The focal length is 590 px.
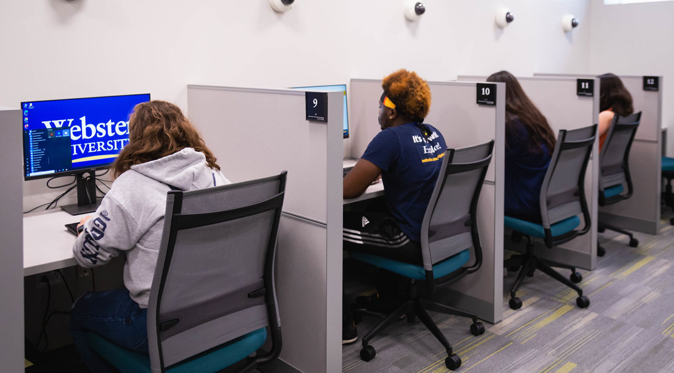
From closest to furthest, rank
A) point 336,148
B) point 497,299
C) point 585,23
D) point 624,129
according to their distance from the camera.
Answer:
point 336,148, point 497,299, point 624,129, point 585,23

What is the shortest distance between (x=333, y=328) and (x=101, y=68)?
142cm

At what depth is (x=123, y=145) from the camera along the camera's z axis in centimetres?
234

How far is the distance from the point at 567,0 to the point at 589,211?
8.00 ft

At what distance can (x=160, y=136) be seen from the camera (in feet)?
5.72

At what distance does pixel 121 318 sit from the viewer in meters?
1.65

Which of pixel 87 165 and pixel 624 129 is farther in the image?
pixel 624 129

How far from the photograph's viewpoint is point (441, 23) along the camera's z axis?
3.93m

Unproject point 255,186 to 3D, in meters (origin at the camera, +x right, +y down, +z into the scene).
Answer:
(-0.22, 0.00, 1.60)

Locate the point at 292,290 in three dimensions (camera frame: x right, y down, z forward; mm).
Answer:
(-163, 384, 2180)

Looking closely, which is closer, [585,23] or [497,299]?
[497,299]

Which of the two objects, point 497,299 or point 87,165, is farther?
point 497,299

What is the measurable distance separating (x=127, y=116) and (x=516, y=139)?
182 cm

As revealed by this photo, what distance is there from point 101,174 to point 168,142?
768 millimetres

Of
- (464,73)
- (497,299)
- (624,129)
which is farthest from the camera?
(464,73)

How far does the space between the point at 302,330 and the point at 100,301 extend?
2.43ft

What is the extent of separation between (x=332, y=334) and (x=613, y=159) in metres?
2.40

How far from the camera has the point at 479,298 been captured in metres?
2.81

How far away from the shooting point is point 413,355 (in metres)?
2.47

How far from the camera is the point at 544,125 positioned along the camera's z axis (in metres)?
2.94

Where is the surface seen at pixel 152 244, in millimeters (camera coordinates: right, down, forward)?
(-508, 160, 1618)

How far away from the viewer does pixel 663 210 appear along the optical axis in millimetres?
4641

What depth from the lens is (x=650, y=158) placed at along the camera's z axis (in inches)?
159
